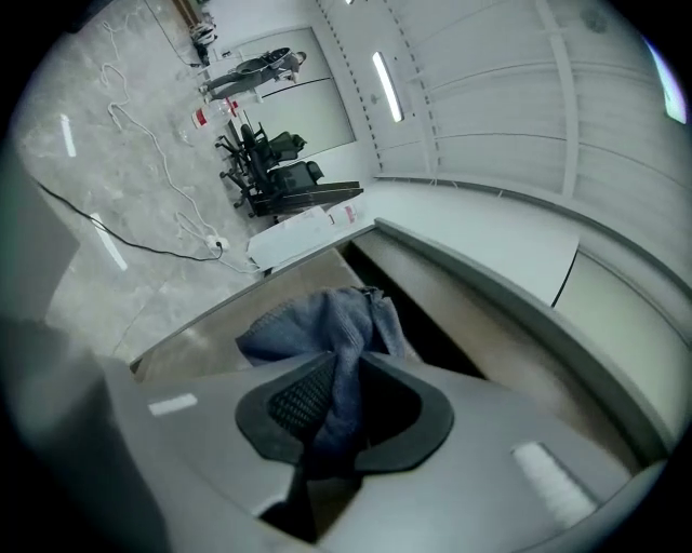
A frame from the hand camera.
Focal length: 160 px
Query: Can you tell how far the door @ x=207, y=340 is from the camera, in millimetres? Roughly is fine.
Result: 169
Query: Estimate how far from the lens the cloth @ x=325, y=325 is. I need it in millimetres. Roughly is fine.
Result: 108
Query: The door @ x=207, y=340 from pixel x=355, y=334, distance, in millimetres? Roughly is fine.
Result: 216
